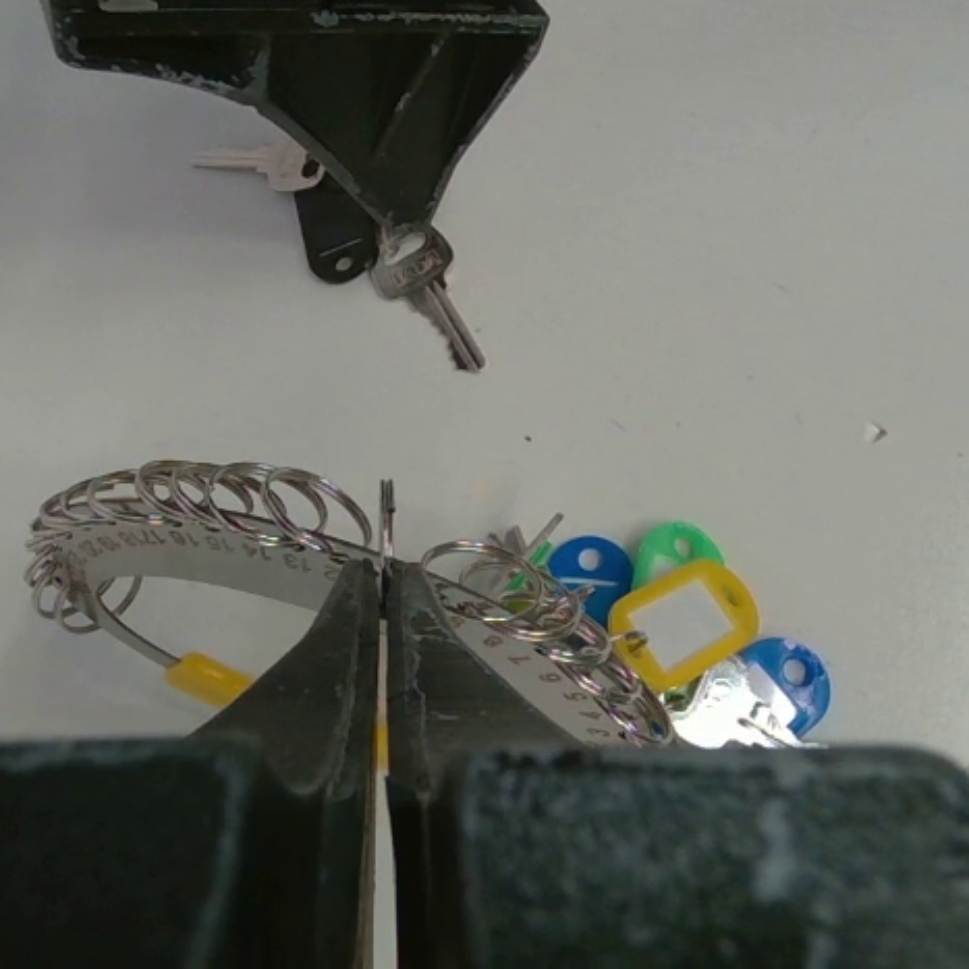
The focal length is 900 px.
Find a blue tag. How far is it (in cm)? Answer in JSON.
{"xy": [795, 669], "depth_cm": 20.5}
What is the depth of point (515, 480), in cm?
23.9
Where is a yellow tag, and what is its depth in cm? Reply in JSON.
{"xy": [691, 611], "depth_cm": 20.1}
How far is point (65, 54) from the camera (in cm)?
15.9
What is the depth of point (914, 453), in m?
0.216
